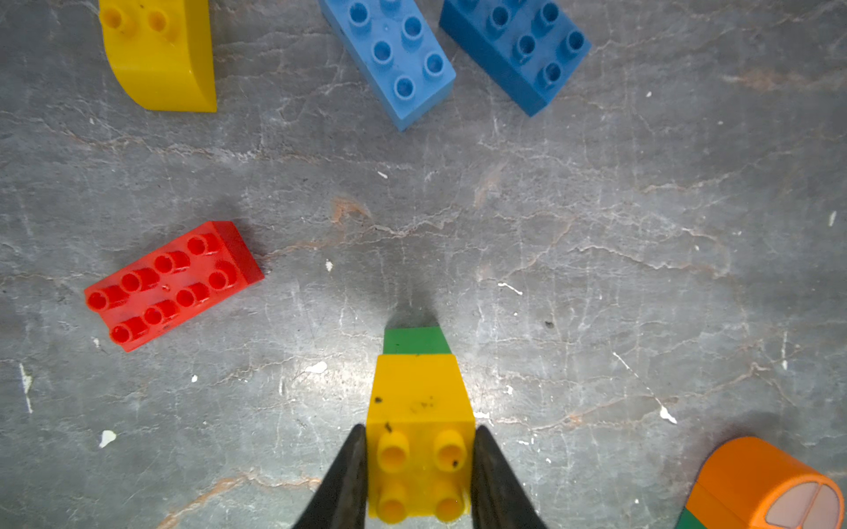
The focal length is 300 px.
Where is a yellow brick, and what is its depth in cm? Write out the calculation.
Pixel: (421, 425)
Endpoints: (367, 438), (473, 437)
Apparent size = √((473 - 367)² + (438 - 437)²) = 106 px
Actual size ≈ 3.0 cm
Distance from the camera = focal length × actual size / apparent size = 300 × 3.0 / 106 = 8.5 cm
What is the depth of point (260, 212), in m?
0.15
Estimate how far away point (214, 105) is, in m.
0.14
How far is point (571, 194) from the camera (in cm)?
16.4
